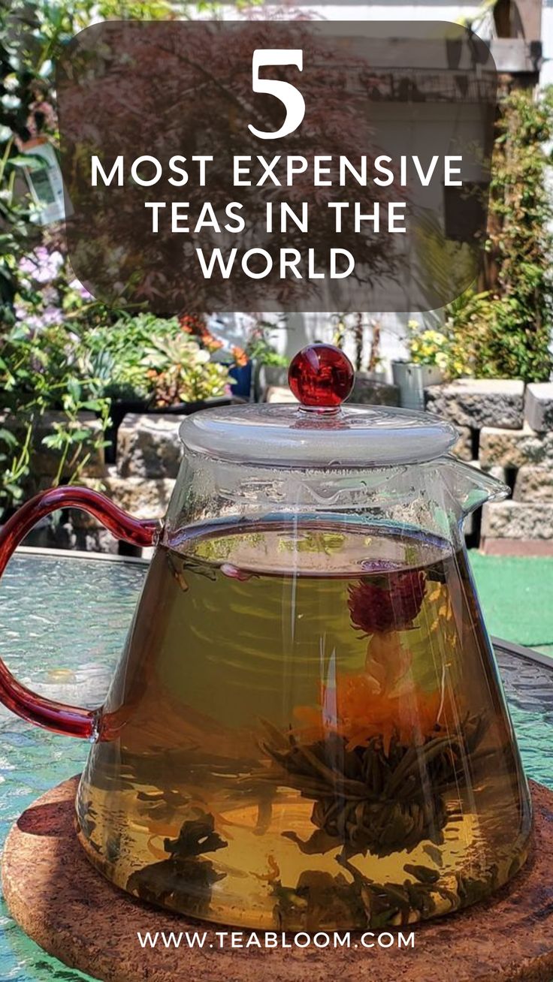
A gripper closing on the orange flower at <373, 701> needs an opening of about 0.043 metres.
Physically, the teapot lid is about 0.088 metres in length.
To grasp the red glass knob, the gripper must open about 0.022 metres.
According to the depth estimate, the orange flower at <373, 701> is 0.492 metres from the camera.
